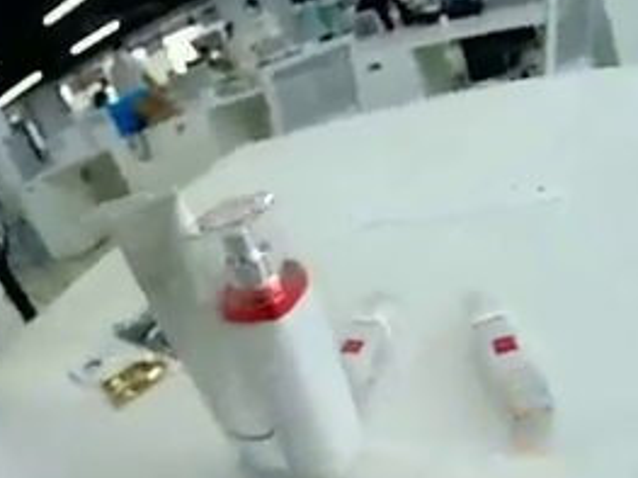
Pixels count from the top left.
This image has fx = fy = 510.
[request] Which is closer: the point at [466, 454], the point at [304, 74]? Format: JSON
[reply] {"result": "point at [466, 454]"}
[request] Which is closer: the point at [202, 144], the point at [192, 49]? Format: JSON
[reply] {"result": "point at [202, 144]"}
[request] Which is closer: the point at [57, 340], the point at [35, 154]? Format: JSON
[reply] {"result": "point at [57, 340]"}
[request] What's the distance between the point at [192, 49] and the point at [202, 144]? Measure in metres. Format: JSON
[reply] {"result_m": 2.96}
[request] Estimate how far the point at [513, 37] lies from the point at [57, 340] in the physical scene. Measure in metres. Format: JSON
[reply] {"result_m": 3.44}
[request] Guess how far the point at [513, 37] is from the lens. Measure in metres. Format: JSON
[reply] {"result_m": 3.16}
